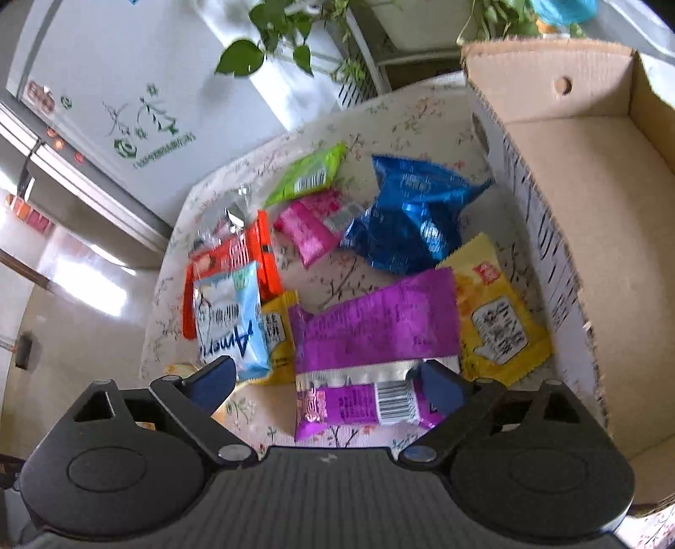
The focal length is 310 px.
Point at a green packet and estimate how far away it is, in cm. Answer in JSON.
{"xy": [310, 174], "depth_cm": 27.3}
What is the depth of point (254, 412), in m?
0.219
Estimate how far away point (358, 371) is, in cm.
16.0
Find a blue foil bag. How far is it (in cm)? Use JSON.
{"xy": [409, 229], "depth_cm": 18.7}
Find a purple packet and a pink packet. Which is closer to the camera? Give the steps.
Purple packet: at (409, 319), depth: about 16.1 cm
Pink packet: at (317, 220), depth: about 25.8 cm
Comparison: 16.1 < 25.8
Closer: purple packet
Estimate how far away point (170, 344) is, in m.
0.294
